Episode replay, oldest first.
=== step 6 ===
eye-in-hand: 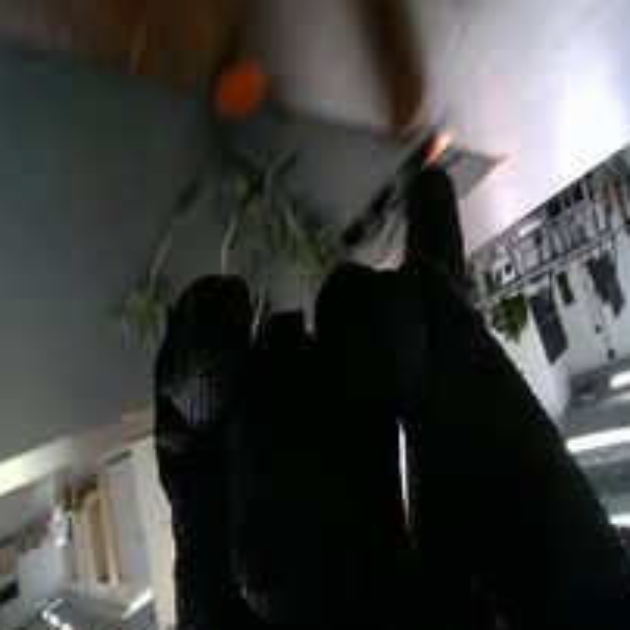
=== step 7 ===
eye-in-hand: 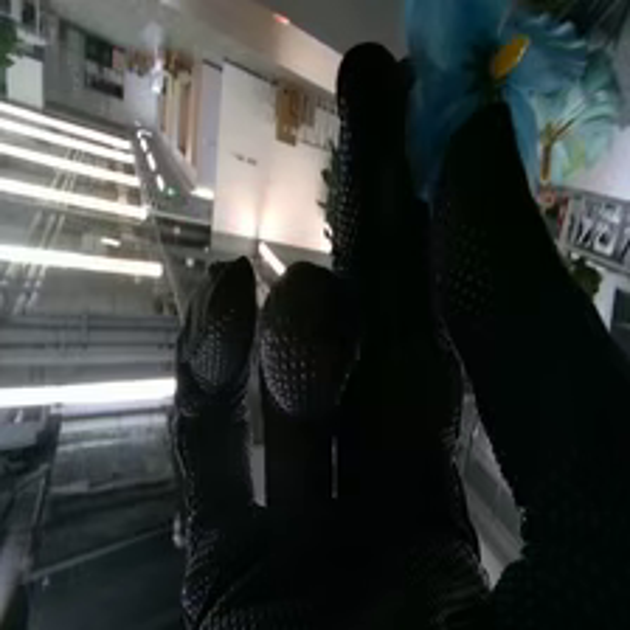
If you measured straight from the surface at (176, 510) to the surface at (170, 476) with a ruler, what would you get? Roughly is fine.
232 millimeters

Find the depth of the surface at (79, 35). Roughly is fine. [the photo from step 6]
67 millimeters

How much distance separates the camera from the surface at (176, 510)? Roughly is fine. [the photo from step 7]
2657 millimeters

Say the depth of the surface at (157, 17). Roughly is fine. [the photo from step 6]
70 millimeters

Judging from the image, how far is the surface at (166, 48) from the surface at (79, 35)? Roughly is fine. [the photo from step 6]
15 millimeters

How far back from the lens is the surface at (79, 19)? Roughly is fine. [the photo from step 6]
65 millimeters

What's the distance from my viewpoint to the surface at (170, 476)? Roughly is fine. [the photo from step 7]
2819 millimeters

